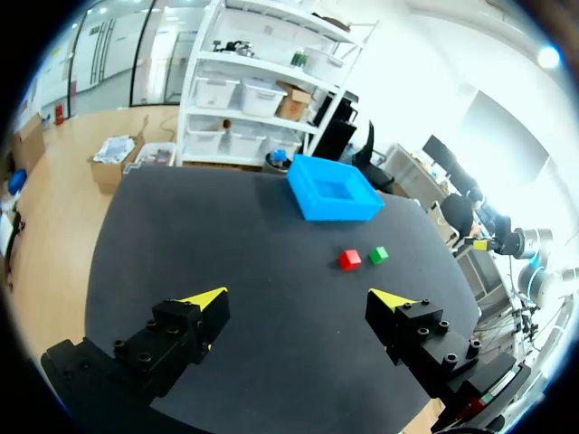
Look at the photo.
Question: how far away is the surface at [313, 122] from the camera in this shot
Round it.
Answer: 68 inches

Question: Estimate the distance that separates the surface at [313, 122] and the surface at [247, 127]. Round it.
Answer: 27 inches

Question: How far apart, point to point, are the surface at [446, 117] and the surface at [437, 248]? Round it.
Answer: 127 inches

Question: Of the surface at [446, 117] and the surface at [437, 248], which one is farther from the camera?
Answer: The surface at [446, 117]

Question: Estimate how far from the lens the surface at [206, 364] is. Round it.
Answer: 7 inches

